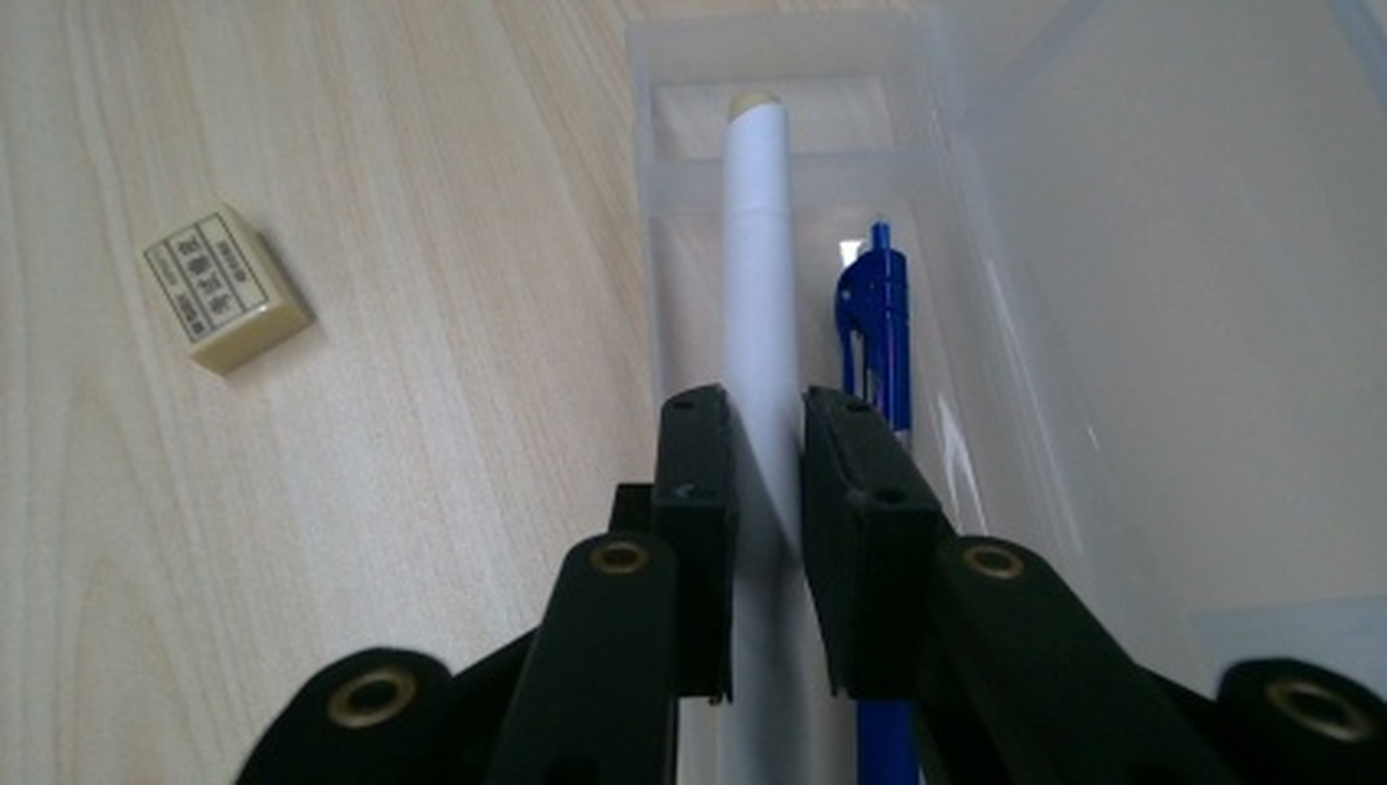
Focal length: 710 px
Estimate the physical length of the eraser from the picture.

0.033 metres

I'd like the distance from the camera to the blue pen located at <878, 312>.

0.156 metres

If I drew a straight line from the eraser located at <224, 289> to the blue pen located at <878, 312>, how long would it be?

0.142 metres

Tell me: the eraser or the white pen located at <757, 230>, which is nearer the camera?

the white pen

